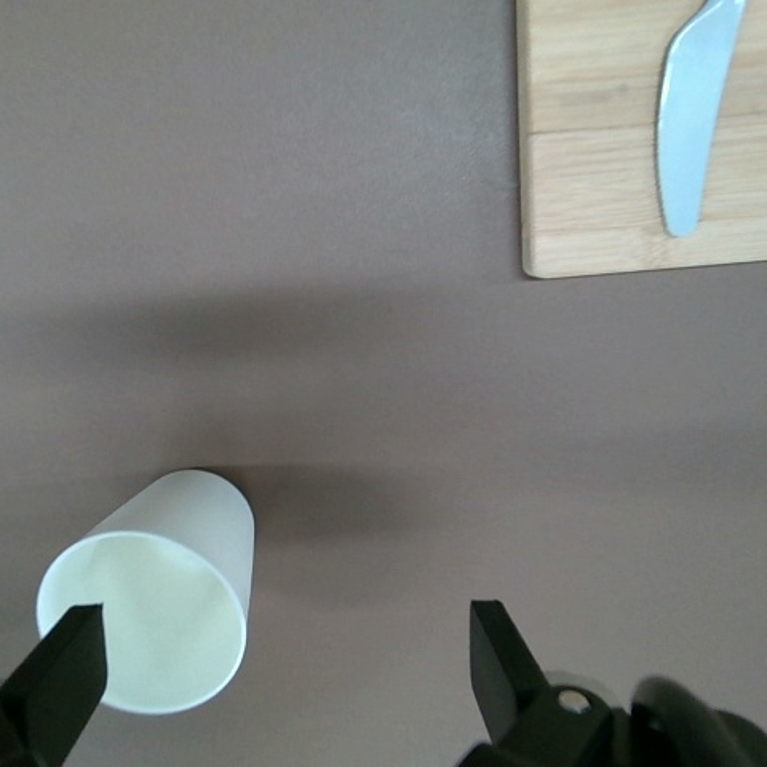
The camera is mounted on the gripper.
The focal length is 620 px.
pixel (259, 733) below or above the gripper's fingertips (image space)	below
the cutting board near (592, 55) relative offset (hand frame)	right: 11 centimeters; up: 17 centimeters; forward: 8 centimeters
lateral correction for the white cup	left
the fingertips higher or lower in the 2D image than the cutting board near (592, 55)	lower
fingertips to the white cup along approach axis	12 centimeters
